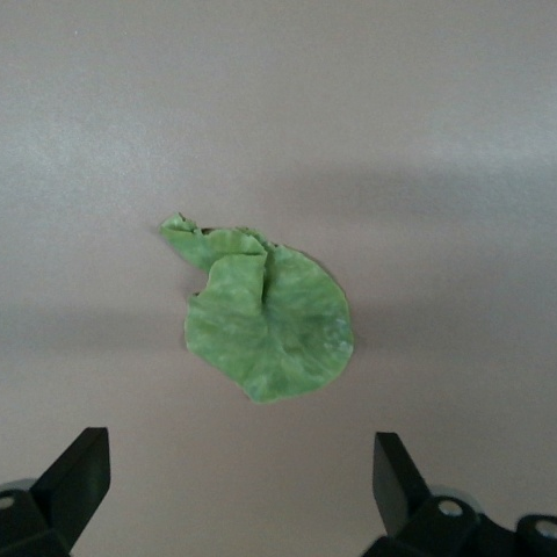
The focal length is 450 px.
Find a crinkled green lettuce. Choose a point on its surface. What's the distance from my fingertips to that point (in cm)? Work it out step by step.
Where the fingertips would meet: at (242, 453), depth ≈ 16.4 cm
Crinkled green lettuce: at (268, 322), depth ≈ 30.1 cm
Forward = object depth − fingertip depth = 30.1 − 16.4 = 13.7 cm
Right of the fingertips ≈ 0.9 cm
Down from the fingertips ≈ -3.6 cm
Straight-line distance = √(forward² + right² + down²) = √(13.7² + 0.9² + (-3.6)²) = 14.2 cm
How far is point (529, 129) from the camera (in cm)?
28.2
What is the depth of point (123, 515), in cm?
33.7
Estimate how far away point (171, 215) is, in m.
0.289
